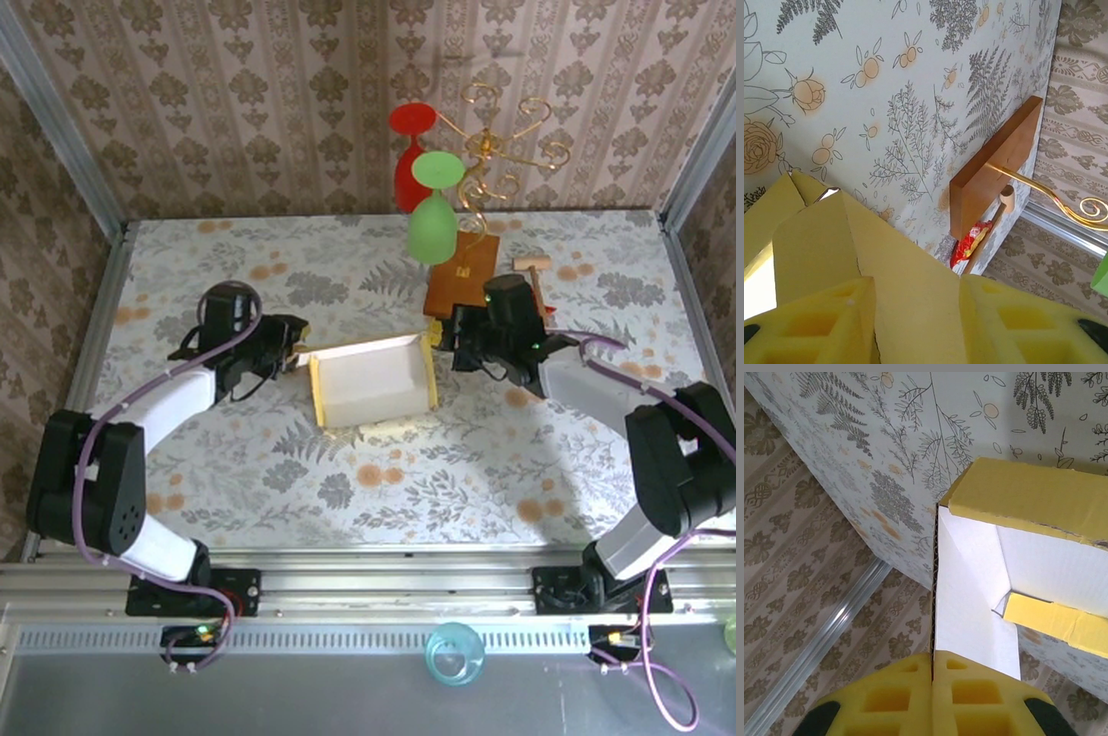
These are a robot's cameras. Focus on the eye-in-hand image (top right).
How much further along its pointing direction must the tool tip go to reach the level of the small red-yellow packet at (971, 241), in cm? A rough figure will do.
30 centimeters.

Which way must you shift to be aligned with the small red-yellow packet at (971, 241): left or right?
Right.

